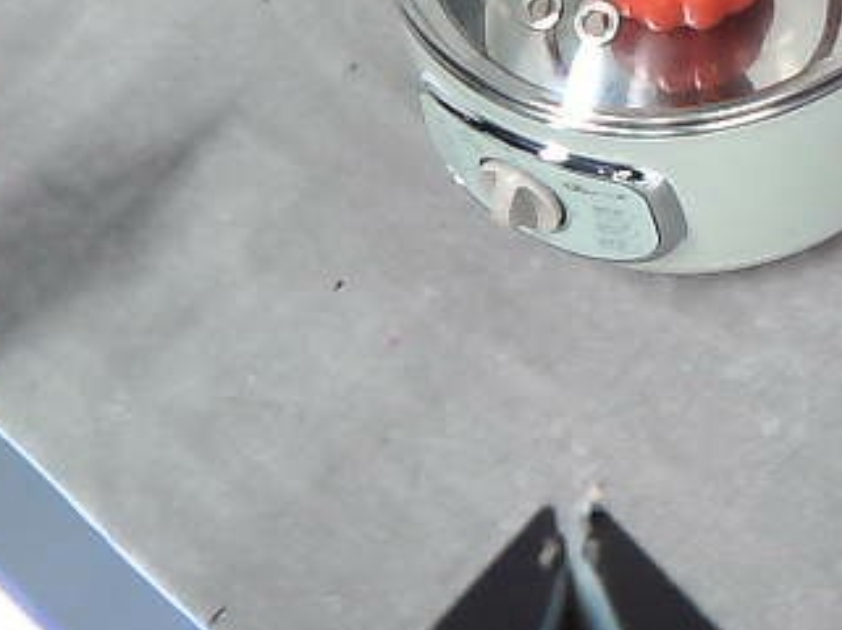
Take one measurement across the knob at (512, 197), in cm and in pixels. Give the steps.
Real size ≈ 3.6 cm
Edge pixels: (482, 182), (562, 222)
Size in the image = √((562 - 482)² + (222 - 182)²) = 89 px
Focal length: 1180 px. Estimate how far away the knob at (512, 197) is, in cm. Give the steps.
Depth = focal length × real size / size in the image = 1180 × 3.6 / 89 = 47.7 cm
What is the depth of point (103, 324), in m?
0.574
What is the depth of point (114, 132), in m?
0.619
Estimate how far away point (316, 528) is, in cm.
51.7
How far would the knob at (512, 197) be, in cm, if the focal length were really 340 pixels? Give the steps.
Depth = focal length × real size / size in the image = 340 × 3.6 / 89 = 13.8 cm
